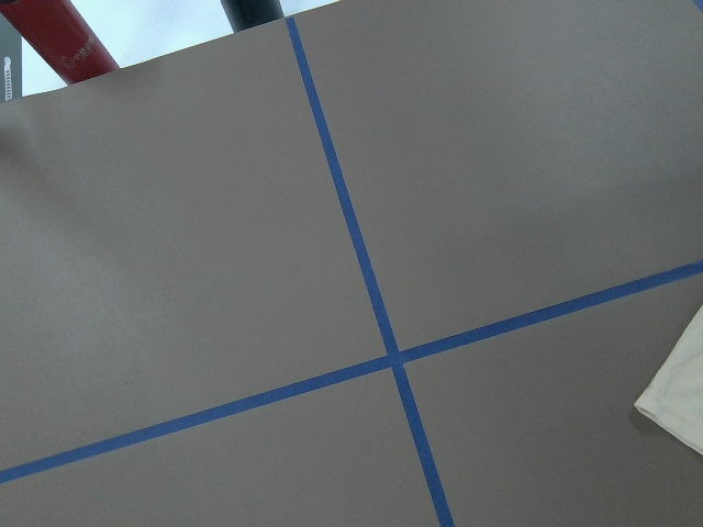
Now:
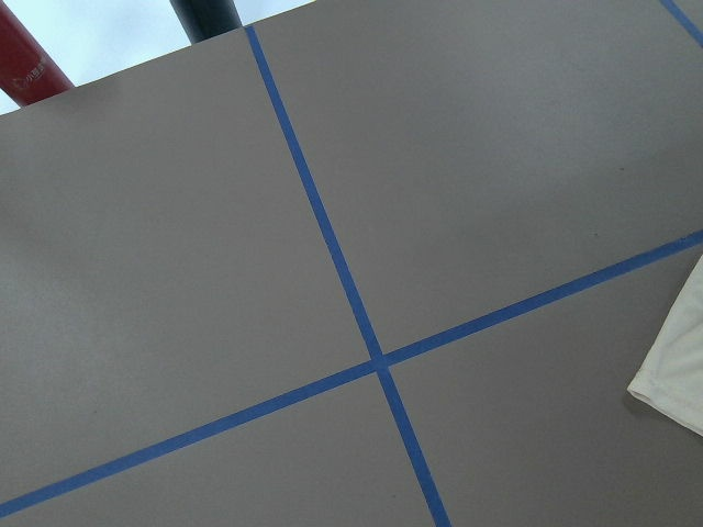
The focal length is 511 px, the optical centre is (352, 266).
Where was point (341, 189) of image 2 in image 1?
[369, 186]
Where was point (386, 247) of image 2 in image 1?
[409, 247]
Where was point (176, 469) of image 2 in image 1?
[197, 443]
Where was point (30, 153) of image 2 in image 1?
[75, 131]
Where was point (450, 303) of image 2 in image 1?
[468, 306]
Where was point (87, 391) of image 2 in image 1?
[118, 363]
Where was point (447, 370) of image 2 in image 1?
[460, 371]
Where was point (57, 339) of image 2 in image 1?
[93, 312]
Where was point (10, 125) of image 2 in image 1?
[56, 102]
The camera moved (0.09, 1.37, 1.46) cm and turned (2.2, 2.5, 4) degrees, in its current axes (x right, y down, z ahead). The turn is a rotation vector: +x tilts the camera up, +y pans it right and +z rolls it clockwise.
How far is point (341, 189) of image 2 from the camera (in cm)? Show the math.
Same point in image 1: (369, 186)
Lens distortion: small
Corrected for the turn = (369, 186) rotated by (-2.2, -2.5, -4) degrees = (342, 206)
Parallax in y = 206 - 189 = 17 px
Pixels from centre = 206 - 266 = -60 px
Depth = (focal length × move down - pixels from centre × move ahead) / parallax = (511 × 1.37 - (-60) × 1.46) / 17 = (700.07 - (-87.6)) / 17 = 787.67 / 17 = 46.3 cm
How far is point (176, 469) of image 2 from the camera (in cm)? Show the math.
Same point in image 1: (197, 443)
Lens distortion: small
Corrected for the turn = (197, 443) rotated by (-2.2, -2.5, -4) degrees = (184, 479)
Parallax in y = 479 - 469 = 10 px
Pixels from centre = 479 - 266 = 213 px
Depth = (focal length × move down - pixels from centre × move ahead) / parallax = (511 × 1.37 - 213 × 1.46) / 10 = (700.07 - 310.98) / 10 = 389.09 / 10 = 38.9 cm
